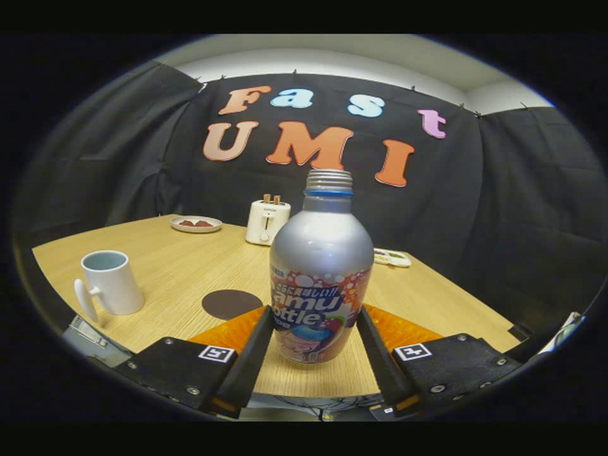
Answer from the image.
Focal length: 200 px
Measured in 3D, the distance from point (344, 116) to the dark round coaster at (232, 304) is 91cm.
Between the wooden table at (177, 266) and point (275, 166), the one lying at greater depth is point (275, 166).
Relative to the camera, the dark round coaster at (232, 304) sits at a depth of 28cm.
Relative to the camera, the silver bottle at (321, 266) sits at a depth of 10cm.
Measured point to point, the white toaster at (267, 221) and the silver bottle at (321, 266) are 54cm apart.
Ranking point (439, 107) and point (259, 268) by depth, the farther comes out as point (439, 107).
